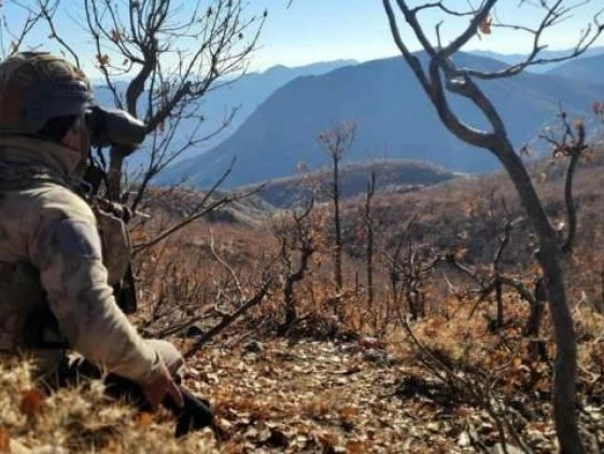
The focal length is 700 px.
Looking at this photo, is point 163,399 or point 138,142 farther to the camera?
point 138,142

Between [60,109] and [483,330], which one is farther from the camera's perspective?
[483,330]

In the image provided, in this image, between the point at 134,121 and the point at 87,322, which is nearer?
the point at 87,322

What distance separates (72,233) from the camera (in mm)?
2237

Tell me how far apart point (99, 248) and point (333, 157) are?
17.4 m

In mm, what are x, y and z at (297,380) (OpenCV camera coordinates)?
(-46, 1579, 7209)

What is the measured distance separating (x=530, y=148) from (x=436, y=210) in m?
63.2

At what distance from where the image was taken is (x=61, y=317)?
7.33ft

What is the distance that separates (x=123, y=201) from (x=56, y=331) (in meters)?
2.89

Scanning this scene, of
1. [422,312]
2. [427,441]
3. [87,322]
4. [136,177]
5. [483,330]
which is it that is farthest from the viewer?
[422,312]

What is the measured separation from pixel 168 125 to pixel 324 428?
3161 millimetres

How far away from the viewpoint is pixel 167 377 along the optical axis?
2505 millimetres

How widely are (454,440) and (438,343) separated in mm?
2357

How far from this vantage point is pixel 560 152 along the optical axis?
211 inches

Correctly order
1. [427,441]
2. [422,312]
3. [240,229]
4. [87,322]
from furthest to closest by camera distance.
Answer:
[240,229], [422,312], [427,441], [87,322]

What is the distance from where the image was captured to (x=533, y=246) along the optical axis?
5461 millimetres

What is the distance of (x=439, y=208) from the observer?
70667 millimetres

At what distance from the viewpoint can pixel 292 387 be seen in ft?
22.2

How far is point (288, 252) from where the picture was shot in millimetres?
11760

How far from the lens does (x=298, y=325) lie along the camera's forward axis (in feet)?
31.8

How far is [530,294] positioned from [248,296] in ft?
23.9

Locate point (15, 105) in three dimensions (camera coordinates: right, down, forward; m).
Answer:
(-1.06, -0.45, 2.54)

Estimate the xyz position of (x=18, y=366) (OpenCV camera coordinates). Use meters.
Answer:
(-0.90, 0.44, 2.18)
